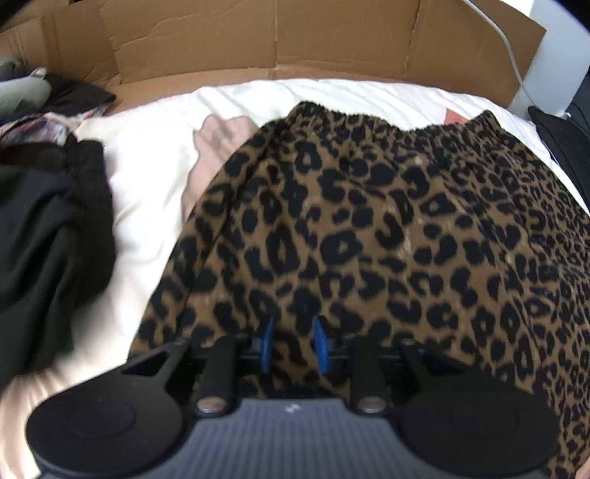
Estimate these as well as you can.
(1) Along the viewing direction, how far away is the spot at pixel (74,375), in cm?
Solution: 13.6 centimeters
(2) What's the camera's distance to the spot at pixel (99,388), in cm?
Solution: 5.7 centimeters
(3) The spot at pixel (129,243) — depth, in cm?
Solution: 18.2 centimeters
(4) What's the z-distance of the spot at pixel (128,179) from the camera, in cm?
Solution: 21.1 centimeters
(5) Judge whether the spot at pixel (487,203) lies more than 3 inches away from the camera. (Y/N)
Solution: Y
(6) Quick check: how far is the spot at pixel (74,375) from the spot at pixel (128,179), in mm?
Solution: 172 millimeters
